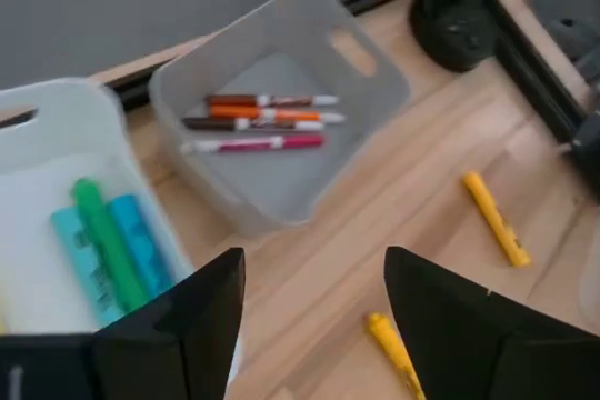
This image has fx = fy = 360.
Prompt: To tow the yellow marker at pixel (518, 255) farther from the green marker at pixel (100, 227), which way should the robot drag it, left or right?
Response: Right.

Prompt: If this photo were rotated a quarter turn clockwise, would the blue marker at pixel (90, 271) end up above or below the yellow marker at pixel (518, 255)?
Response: Above.

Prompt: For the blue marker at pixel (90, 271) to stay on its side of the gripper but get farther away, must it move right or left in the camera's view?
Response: Left.

